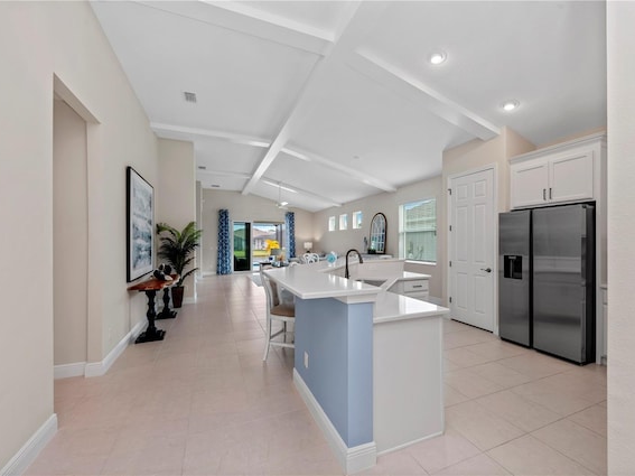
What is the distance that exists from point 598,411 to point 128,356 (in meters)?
4.14

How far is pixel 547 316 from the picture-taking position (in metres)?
3.10

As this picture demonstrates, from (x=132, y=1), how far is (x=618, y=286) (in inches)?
140

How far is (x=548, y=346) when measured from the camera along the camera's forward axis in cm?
308

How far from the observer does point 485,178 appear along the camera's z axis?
152 inches

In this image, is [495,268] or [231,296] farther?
[231,296]

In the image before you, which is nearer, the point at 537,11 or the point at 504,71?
the point at 537,11

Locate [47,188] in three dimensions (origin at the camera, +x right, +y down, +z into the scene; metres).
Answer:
(-1.65, -0.30, 1.83)

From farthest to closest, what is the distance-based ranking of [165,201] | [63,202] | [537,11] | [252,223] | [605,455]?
[252,223] > [165,201] > [63,202] > [537,11] > [605,455]

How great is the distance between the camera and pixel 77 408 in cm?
216

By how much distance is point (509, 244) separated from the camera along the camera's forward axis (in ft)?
11.3

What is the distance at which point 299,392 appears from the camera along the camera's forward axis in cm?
232

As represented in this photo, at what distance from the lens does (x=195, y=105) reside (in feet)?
14.1

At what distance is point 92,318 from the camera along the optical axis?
2.69 metres

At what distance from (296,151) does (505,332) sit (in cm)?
452

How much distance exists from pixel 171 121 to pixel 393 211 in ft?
16.3

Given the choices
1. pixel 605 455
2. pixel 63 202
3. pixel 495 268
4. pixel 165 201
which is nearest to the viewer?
pixel 605 455

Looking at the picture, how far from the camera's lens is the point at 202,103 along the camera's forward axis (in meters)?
4.23

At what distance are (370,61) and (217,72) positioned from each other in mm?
1784

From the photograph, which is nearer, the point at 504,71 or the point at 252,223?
the point at 504,71

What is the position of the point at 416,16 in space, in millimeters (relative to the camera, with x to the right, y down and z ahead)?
(809, -1813, 2377)

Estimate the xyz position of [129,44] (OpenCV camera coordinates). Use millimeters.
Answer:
(-1898, -1960, 3007)

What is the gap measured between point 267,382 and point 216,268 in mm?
8690
